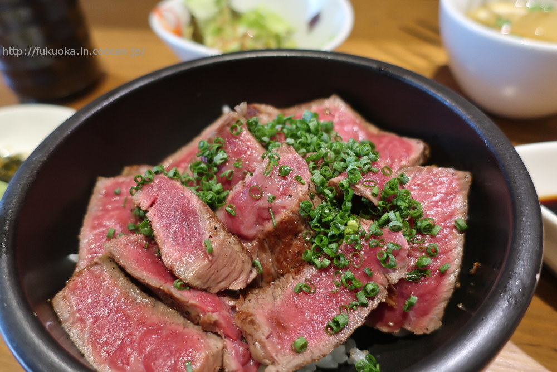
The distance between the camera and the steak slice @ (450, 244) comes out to 5.4 in.
